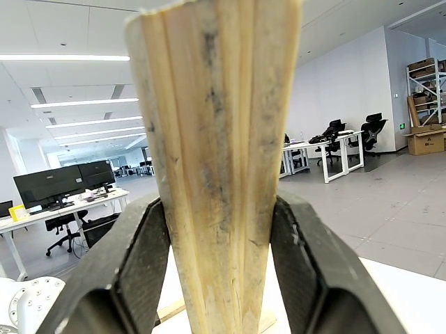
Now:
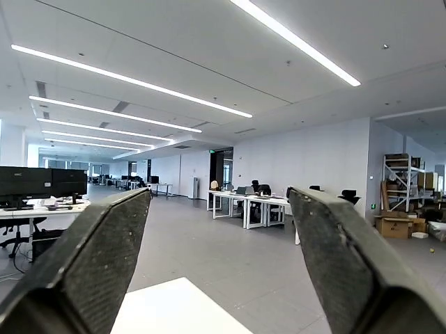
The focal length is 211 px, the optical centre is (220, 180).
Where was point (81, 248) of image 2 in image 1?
on the gripper
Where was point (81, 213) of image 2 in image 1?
on the gripper
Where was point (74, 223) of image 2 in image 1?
on the gripper
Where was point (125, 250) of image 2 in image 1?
on the gripper
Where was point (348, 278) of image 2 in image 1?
on the gripper
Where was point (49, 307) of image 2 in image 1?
on the gripper
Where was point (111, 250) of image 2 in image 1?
on the gripper
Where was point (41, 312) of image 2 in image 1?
on the gripper
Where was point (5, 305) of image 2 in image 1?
on the gripper
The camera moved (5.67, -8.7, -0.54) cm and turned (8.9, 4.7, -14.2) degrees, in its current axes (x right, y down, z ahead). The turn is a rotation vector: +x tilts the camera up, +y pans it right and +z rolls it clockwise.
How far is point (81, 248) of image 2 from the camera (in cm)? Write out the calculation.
Match in image 1: it moves with the camera, so can't triangulate
Depth by eye ~ 5.5 cm
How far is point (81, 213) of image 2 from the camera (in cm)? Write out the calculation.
Match in image 1: it moves with the camera, so can't triangulate
Depth by eye ~ 6.4 cm
